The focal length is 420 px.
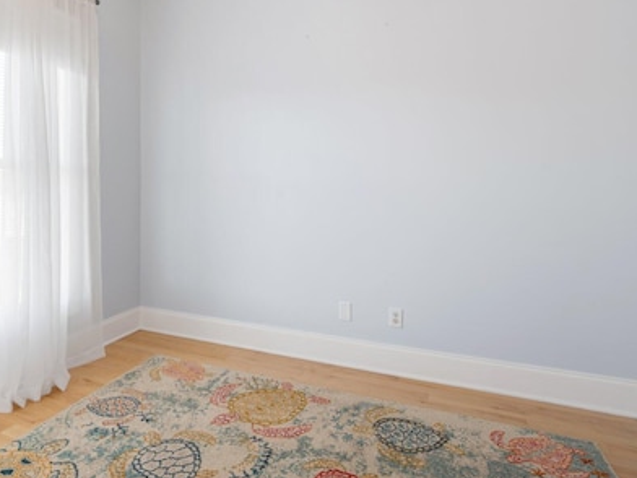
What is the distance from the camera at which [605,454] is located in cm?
230

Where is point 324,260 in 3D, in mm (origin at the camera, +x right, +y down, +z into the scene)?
(12, 155, 3147)

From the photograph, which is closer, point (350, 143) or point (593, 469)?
point (593, 469)

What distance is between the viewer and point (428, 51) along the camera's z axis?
9.28 feet

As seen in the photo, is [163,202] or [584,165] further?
[163,202]

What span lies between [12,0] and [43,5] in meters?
0.20

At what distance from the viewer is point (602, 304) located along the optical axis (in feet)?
8.90

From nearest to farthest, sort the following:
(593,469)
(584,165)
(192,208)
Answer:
(593,469), (584,165), (192,208)

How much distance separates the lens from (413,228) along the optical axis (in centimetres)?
295

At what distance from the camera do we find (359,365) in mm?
3112

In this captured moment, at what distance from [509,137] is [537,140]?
14 centimetres

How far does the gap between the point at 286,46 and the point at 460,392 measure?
2624mm

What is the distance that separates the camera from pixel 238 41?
10.4 ft

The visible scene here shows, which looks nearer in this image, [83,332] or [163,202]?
[83,332]

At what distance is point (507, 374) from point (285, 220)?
1.73 metres

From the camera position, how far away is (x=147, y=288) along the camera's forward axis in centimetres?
356

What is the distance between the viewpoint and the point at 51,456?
1.84 m

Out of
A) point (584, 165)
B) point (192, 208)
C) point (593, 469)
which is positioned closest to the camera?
point (593, 469)

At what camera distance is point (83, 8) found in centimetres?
263

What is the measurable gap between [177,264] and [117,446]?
5.65 feet

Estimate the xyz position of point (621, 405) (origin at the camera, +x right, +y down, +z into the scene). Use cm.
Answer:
(165, 92, 271)

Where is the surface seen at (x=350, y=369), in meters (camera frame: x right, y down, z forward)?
(0.19, 0.91, 3.09)

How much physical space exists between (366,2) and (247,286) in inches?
87.2
